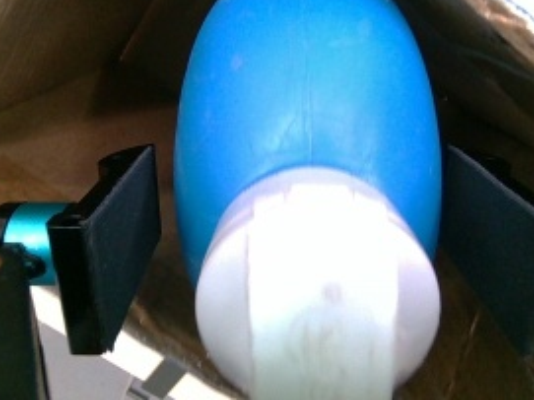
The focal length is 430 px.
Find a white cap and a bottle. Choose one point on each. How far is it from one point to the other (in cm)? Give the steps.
White cap: pixel (320, 292), depth ≈ 4.3 cm
Bottle: pixel (308, 160), depth ≈ 5.8 cm
Offset in the image plane ≈ 1.3 cm
Depth offset = 5.8 - 4.3 = 1.5 cm
Straight-line distance = √(offset in the image plane² + depth offset²) = √(1.3² + 1.5²) = 2.0 cm
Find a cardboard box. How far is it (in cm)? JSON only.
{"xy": [20, 30], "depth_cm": 10.0}
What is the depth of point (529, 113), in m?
0.099
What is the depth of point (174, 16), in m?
0.226
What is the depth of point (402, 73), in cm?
6.5
